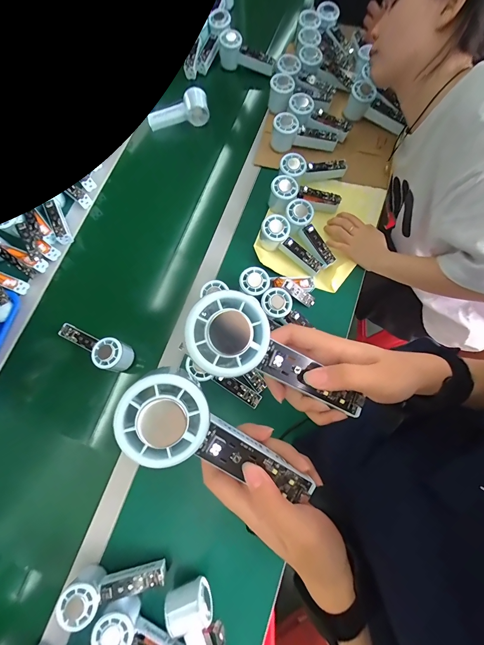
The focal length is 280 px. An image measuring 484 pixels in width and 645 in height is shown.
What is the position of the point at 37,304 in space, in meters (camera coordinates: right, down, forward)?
(-0.451, -0.039, 0.619)

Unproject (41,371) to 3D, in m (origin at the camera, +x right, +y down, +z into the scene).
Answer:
(-0.459, 0.111, 0.643)

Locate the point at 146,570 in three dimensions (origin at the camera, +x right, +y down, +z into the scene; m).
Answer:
(-0.154, 0.401, 0.453)

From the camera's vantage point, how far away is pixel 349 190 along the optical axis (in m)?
0.632

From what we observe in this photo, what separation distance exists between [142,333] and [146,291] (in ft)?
0.387

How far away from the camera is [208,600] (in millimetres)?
439

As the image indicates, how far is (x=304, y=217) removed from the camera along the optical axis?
56.8 centimetres

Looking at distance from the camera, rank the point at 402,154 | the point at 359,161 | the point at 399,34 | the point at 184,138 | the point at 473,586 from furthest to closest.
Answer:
the point at 184,138, the point at 359,161, the point at 402,154, the point at 399,34, the point at 473,586

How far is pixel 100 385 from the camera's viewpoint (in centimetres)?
71.4

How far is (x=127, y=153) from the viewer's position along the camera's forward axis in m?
0.684

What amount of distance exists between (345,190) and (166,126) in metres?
0.465

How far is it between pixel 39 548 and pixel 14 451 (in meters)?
0.200

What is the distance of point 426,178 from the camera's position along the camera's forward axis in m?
0.481

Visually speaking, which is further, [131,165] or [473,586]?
[131,165]

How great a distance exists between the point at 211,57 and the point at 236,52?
69 mm

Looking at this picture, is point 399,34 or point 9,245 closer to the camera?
point 399,34

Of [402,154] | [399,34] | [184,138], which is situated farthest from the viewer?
[184,138]

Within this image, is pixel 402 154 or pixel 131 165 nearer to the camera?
pixel 402 154

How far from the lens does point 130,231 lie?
2.411 feet

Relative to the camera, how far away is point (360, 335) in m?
1.131

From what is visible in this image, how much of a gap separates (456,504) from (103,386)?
28.61 inches

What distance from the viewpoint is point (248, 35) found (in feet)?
3.577

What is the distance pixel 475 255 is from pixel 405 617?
442mm
